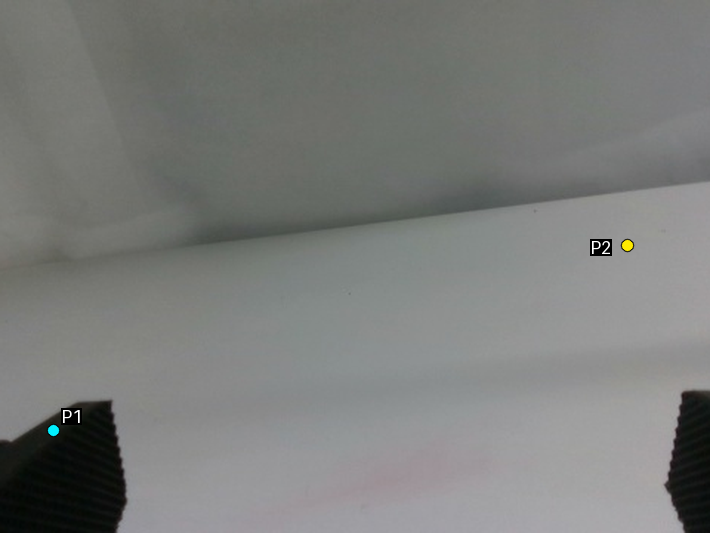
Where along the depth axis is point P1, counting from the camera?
Around 4.1 inches.
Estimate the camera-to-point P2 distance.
Around 18.2 inches.
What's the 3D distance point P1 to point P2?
Around 17.0 inches.
